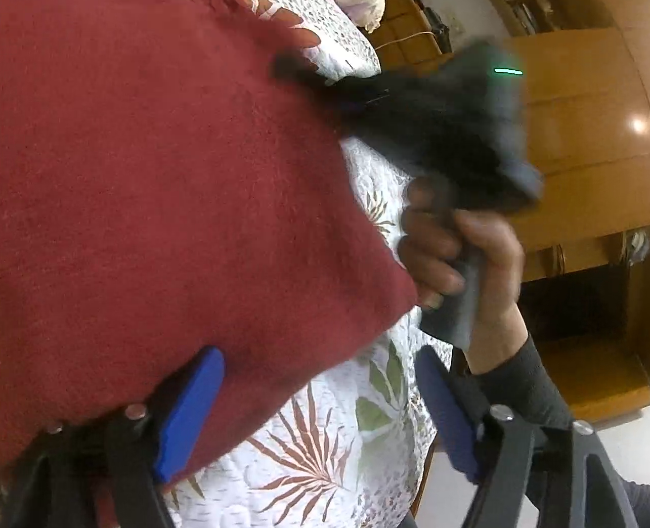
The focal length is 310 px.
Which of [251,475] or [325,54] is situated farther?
[325,54]

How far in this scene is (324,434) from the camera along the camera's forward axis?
0.618 ft

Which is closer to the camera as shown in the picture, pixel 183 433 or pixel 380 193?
pixel 183 433

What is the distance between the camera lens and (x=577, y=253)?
1.40 meters

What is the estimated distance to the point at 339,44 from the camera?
1.262 ft

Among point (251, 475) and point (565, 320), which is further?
point (565, 320)

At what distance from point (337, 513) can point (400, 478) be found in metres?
0.14

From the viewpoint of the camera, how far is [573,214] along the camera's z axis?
4.055ft

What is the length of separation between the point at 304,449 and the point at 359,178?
257 mm

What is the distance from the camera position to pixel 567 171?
118.1 centimetres

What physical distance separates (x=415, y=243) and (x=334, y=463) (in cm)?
16.6

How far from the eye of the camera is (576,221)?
4.057ft

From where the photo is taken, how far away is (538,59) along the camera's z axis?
1040 mm

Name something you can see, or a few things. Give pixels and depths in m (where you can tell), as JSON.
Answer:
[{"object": "dark red knit garment", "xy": [140, 193]}, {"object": "floral quilt", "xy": [317, 487], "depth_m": 0.168}]

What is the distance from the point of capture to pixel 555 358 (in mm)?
2064

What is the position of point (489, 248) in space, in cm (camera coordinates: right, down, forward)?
(10.9, -1.1, 18.6)

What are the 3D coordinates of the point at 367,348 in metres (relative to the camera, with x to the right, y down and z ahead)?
(0.036, 0.072, 0.257)

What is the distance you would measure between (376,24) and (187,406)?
926mm
